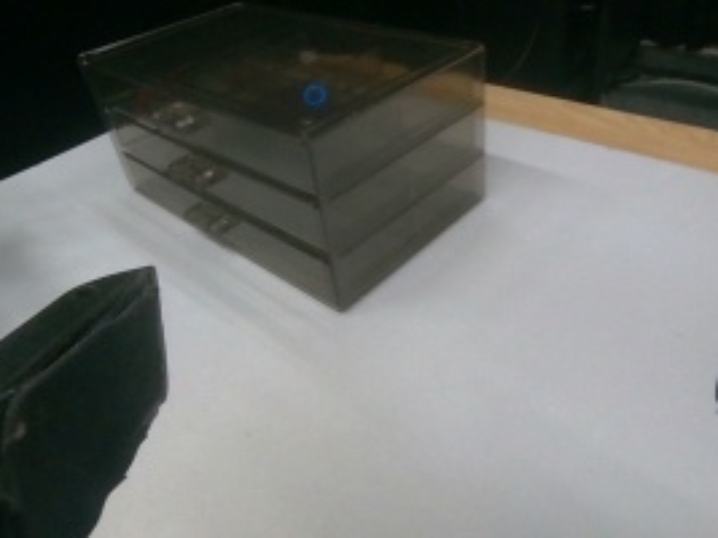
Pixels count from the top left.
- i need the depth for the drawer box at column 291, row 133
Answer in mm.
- 259 mm
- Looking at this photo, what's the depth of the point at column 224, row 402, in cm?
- 28.0 cm
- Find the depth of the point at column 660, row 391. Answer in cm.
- 24.8 cm
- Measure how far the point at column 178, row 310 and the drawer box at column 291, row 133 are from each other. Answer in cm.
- 13.5 cm
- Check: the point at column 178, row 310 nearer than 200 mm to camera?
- nope
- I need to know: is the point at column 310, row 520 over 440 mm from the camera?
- nope
